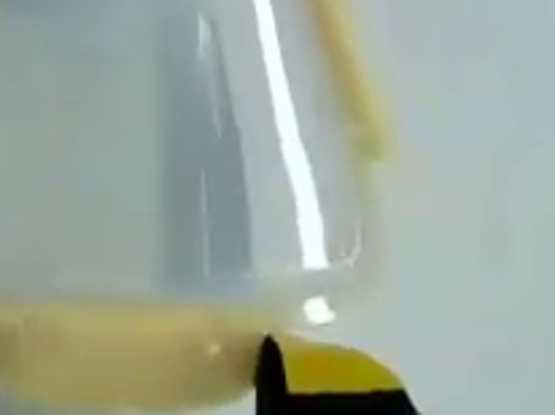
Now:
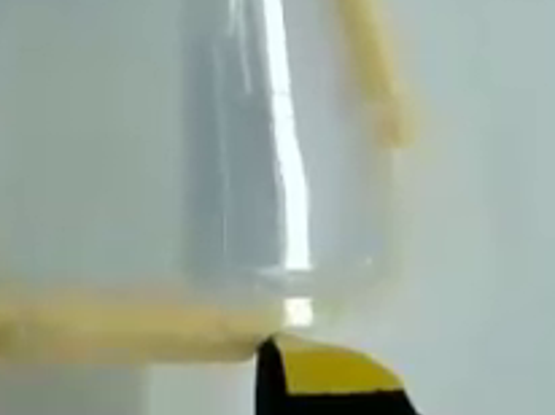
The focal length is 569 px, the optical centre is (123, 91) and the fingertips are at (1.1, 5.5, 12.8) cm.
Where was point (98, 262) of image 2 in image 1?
[87, 277]
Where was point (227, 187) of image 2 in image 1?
[210, 205]
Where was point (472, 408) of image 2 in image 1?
[462, 403]
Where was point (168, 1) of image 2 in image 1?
[151, 36]
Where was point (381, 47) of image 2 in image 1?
[358, 69]
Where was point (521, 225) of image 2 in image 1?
[498, 232]
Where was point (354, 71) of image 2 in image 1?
[334, 92]
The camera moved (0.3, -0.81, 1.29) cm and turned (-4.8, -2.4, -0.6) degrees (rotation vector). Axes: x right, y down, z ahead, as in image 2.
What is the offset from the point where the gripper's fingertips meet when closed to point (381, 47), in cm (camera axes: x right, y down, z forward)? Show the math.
Same point in image 1: (358, 69)
Lens distortion: too large to triangulate
Estimated depth: about 15.3 cm
Right of the camera: about 7.5 cm
Down from the camera: about -1.3 cm
From the fingertips = (right, down, depth) - fingertips = (7.5, -1.3, 15.3) - (1.1, 5.5, 12.8) = (6.4, -6.8, 2.5) cm
Is that point where the fingertips would close? no
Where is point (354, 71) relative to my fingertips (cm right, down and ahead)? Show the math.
Same point in image 1: (334, 92)
Lens distortion: large, but it mostly cancels out here
Without the rotation = (334, 92) rotated by (4.8, 2.4, 0.6) degrees = (363, 46)
Disparity in y = 46 - 71 = -25 px
Pixels from centre = 46 - 91 = -45 px
Depth = (focal length * move down - pixels from centre * move ahead) / disparity = (569 * (-0.81) - (-45) * 1.29) / (-25) = (-460.89 - (-58.05)) / (-25) = -402.84 / (-25) = 16.1 cm
Right of the camera: about 6.9 cm
Down from the camera: about -0.6 cm
From the fingertips = (right, down, depth) - fingertips = (6.9, -0.6, 16.1) - (1.1, 5.5, 12.8) = (5.8, -6.1, 3.3) cm
Is that point where the fingertips would close? no
